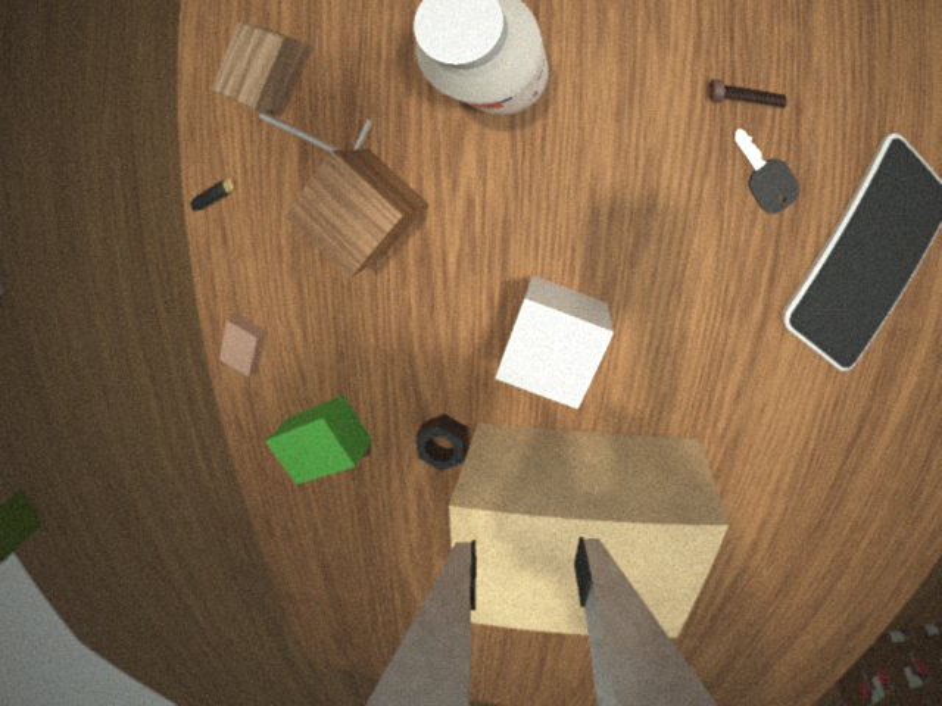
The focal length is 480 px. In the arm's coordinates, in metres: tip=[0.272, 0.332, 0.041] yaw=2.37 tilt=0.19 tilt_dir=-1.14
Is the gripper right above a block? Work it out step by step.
Block: at (555, 341)
Where the gripper would land: (554, 340)
Gap right in the picture ≈ 0.001 m
Gap up in the picture ≈ -0.001 m
Picture right, in the arm's axes = (cos(yaw), sin(yaw)) = (cos(2.37), sin(2.37)) = (-0.717, 0.697)
Picture up, in the arm's axes = (-sin(yaw), cos(yaw)) = (-0.697, -0.717)
Move = gap right × picture right + gap up × picture up = 0.001 × (-0.717, 0.697) + (-0.001) × (-0.697, -0.717) = (0.000, 0.001) m
Target = tip + move = (0.272, 0.332) + (0.000, 0.001) = (0.272, 0.333) m
Distance to move = √(0.000² + 0.001²) = 0.001 m
Lined up (within 0.02 m)? 0.001 < 0.02, so yes
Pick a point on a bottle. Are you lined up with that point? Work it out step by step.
Bottle: at (482, 52)
Where the gripper would land: (554, 340)
Gap right in the picture ≈ -0.024 m
Gap up in the picture ≈ 0.126 m
Picture right, in the arm's axes = (cos(yaw), sin(yaw)) = (cos(2.37), sin(2.37)) = (-0.717, 0.697)
Picture up, in the arm's axes = (-sin(yaw), cos(yaw)) = (-0.697, -0.717)
Move = gap right × picture right + gap up × picture up = -0.024 × (-0.717, 0.697) + 0.126 × (-0.697, -0.717) = (-0.071, -0.107) m
Target = tip + move = (0.272, 0.332) + (-0.071, -0.107) = (0.201, 0.225) m
Distance to move = √((-0.071)² + (-0.107)²) = 0.128 m
Lined up (within 0.02 m)? 0.128 ≥ 0.02, so no
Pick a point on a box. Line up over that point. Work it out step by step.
Box: at (588, 496)
Where the gripper would land: (554, 340)
Gap right in the picture ≈ 0.024 m
Gap up in the picture ≈ -0.081 m
Picture right, in the arm's axes = (cos(yaw), sin(yaw)) = (cos(2.37), sin(2.37)) = (-0.717, 0.697)
Picture up, in the arm's axes = (-sin(yaw), cos(yaw)) = (-0.697, -0.717)
Move = gap right × picture right + gap up × picture up = 0.024 × (-0.717, 0.697) + (-0.081) × (-0.697, -0.717) = (0.039, 0.075) m
Target = tip + move = (0.272, 0.332) + (0.039, 0.075) = (0.311, 0.407) m
Distance to move = √(0.039² + 0.075²) = 0.085 m
Lined up to begin with (within 0.02 m)? 0.085 ≥ 0.02, so no
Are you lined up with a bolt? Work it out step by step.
Bolt: at (745, 94)
Where the gripper would land: (554, 340)
Gap right in the picture ≈ 0.099 m
Gap up in the picture ≈ 0.132 m
Picture right, in the arm's axes = (cos(yaw), sin(yaw)) = (cos(2.37), sin(2.37)) = (-0.717, 0.697)
Picture up, in the arm's axes = (-sin(yaw), cos(yaw)) = (-0.697, -0.717)
Move = gap right × picture right + gap up × picture up = 0.099 × (-0.717, 0.697) + 0.132 × (-0.697, -0.717) = (-0.163, -0.026) m
Target = tip + move = (0.272, 0.332) + (-0.163, -0.026) = (0.109, 0.306) m
Distance to move = √((-0.163)² + (-0.026)²) = 0.165 m
Lined up (within 0.02 m)? 0.165 ≥ 0.02, so no
